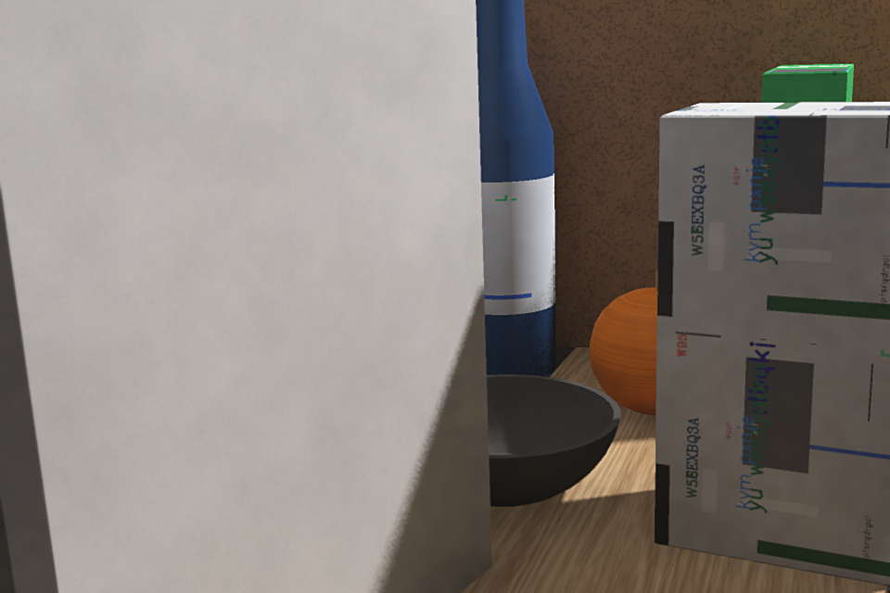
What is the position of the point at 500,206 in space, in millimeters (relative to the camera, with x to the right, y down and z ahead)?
(30, -50, 570)

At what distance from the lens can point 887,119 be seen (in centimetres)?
33.0

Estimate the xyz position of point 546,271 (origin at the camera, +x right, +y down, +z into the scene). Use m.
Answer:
(0.058, -0.014, 0.590)

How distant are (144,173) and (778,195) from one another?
0.704ft

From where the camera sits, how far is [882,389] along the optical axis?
0.35 m

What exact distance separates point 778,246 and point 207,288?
200 millimetres

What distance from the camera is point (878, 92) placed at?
1.926 feet

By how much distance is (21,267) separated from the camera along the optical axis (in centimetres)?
21.2

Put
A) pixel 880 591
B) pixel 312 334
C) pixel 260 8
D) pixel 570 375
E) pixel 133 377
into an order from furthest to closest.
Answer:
pixel 570 375, pixel 880 591, pixel 312 334, pixel 260 8, pixel 133 377

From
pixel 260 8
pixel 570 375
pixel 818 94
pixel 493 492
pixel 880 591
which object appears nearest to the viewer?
pixel 260 8

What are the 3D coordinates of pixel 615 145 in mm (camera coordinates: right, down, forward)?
(102, -90, 620)

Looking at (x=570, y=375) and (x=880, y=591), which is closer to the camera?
(x=880, y=591)

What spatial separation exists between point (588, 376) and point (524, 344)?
1.71 inches

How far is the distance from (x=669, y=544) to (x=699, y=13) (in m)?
0.33

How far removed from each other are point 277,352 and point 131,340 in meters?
0.05

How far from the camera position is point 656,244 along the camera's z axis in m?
0.63

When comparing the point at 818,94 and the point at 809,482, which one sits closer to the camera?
the point at 809,482

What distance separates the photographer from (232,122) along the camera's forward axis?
0.26 meters

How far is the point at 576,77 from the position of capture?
61.4 cm

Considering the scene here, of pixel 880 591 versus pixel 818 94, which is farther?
pixel 818 94

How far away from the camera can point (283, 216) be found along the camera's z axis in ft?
0.90

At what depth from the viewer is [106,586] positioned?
0.785 feet

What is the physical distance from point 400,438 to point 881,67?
402 mm
